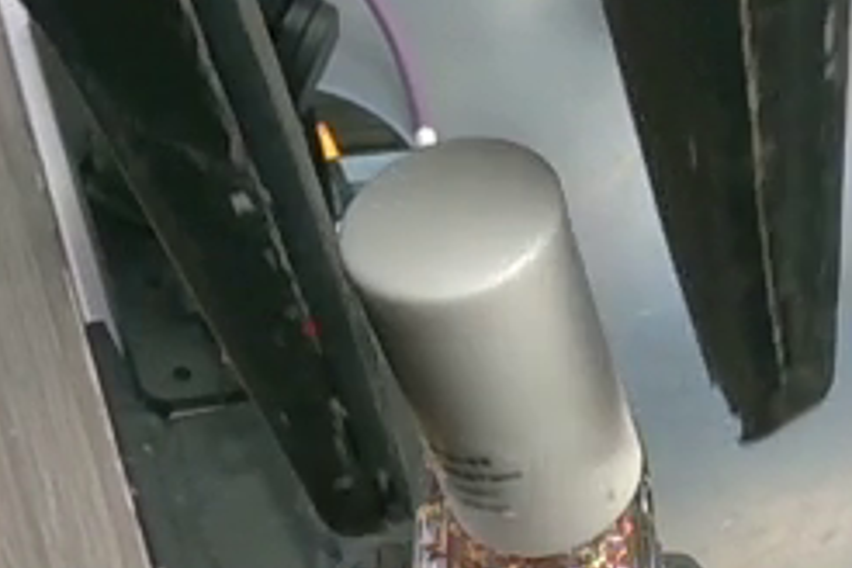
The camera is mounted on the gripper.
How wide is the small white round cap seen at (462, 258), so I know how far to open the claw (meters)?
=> Somewhere near 0.014m.
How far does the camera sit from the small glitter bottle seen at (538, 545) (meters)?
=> The depth is 0.106m.
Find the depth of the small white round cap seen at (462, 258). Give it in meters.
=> I'd estimate 0.086m.
